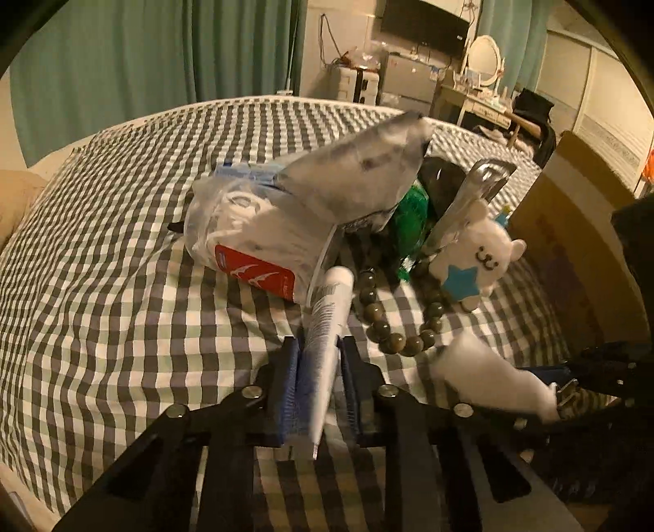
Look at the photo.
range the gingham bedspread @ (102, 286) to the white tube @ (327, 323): 154mm
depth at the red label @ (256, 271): 130mm
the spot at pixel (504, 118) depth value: 1204mm
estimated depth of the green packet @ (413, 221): 152mm
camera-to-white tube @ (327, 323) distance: 114mm
